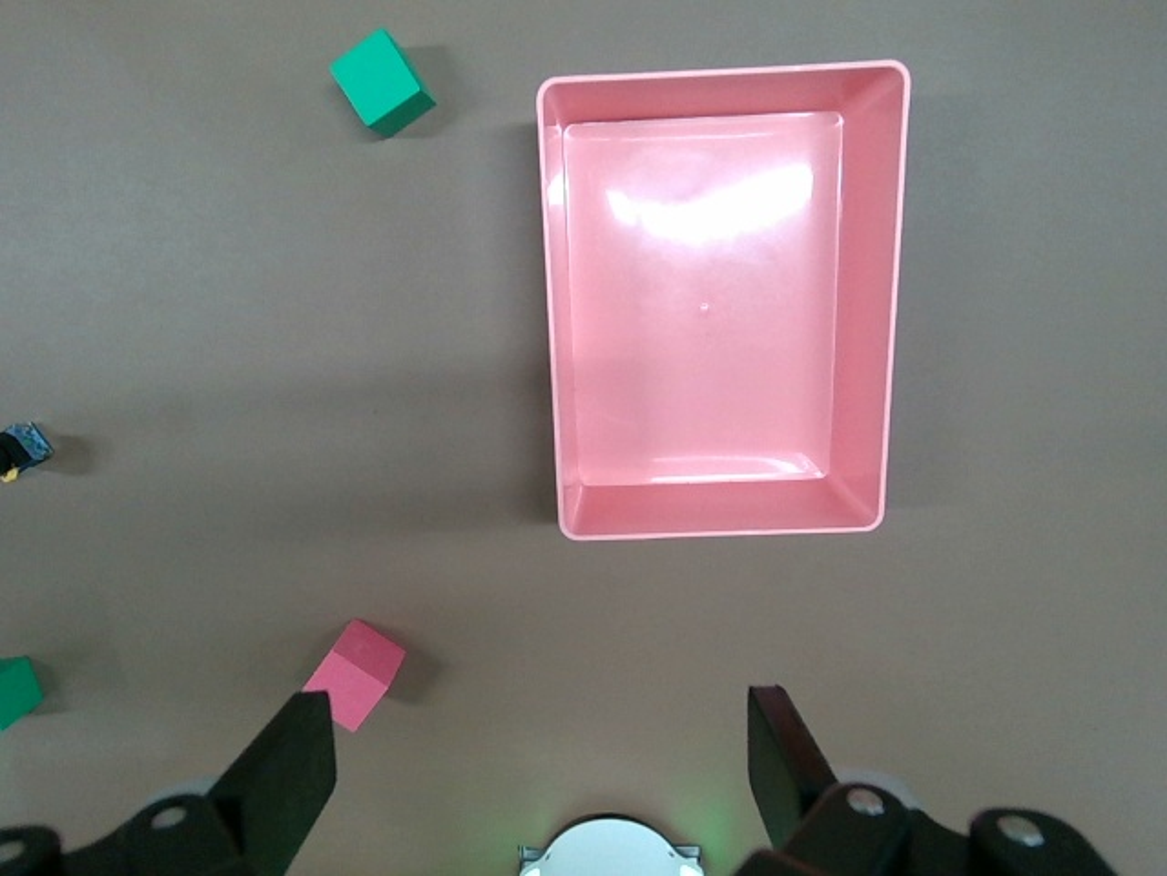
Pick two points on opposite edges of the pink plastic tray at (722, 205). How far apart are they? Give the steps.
Actual size ~ 32.4 cm
Edge pixels: (722, 71), (746, 532)
Apparent size = sqrt((746 - 722)**2 + (532 - 71)**2) = 462 px
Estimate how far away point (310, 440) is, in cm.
62.0
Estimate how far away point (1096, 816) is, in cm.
69.5
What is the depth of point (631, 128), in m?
0.54
